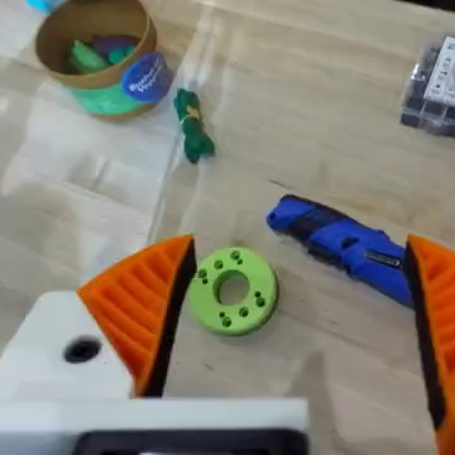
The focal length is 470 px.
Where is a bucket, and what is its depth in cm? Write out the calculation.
Location: (110, 101)
Endpoints: (38, 59), (161, 59)
Span in the image = 161 - 38 = 123 px
Physical span ≈ 13.5 cm
Depth = focal length · physical span / span in the image = 470 · 13.5 / 123 = 51.6 cm
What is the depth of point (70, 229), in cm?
53.0
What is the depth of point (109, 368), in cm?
12.3
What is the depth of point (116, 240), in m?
0.516
